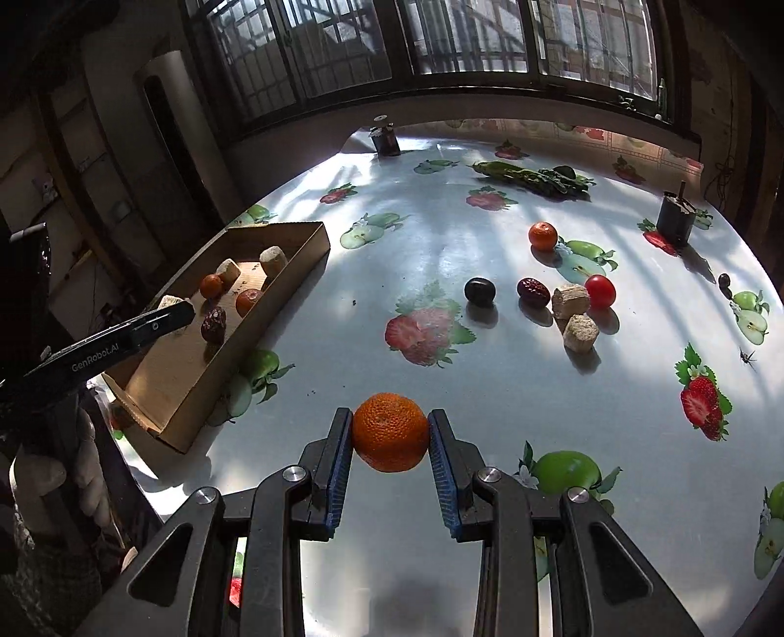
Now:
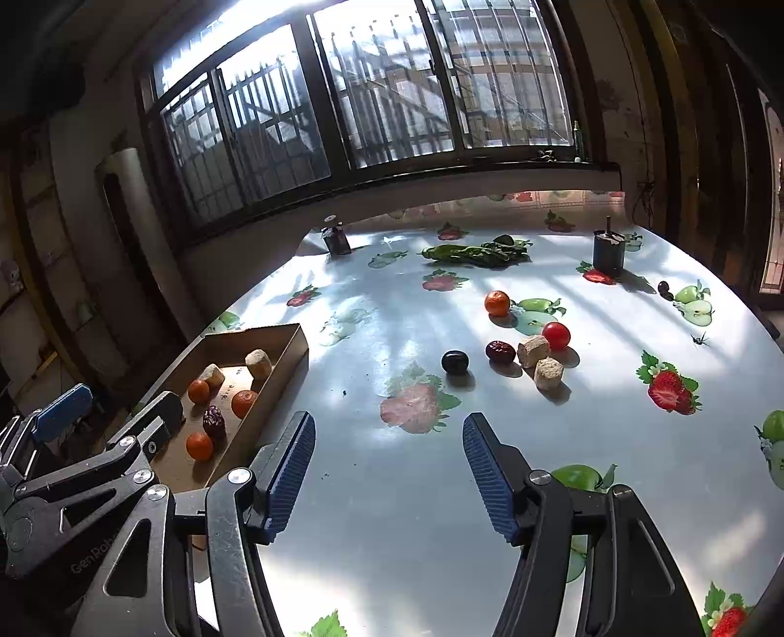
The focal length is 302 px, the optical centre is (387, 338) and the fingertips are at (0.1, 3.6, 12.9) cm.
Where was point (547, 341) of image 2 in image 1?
[588, 295]
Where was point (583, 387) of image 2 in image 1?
[615, 361]
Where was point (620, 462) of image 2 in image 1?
[627, 467]
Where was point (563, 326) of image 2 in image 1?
[609, 283]
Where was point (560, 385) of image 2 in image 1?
[590, 351]
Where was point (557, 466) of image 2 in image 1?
[558, 448]
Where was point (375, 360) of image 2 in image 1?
[394, 272]
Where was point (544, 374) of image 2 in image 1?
[575, 333]
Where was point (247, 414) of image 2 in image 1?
[248, 314]
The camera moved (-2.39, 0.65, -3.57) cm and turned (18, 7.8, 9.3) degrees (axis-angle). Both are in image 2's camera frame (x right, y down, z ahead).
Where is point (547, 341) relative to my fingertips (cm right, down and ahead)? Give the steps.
Match in image 1: (588, 295)
Lens distortion: too large to triangulate
Estimated depth ≈ 27.2 cm
Right of the camera ≈ 16.0 cm
Down from the camera ≈ 0.3 cm
From the fingertips = (right, down, depth) - fingertips = (16.0, 0.3, 27.2) - (0.1, 3.6, 12.9) = (15.9, -3.3, 14.3) cm
Between the fingers? no
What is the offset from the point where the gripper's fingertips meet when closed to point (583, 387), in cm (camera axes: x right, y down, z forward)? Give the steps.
Match in image 1: (615, 361)
Lens distortion: too large to triangulate
Estimated depth ≈ 23.8 cm
Right of the camera ≈ 18.6 cm
Down from the camera ≈ 4.6 cm
From the fingertips = (right, down, depth) - fingertips = (18.6, 4.6, 23.8) - (0.1, 3.6, 12.9) = (18.5, 1.0, 10.9) cm
Between the fingers? no
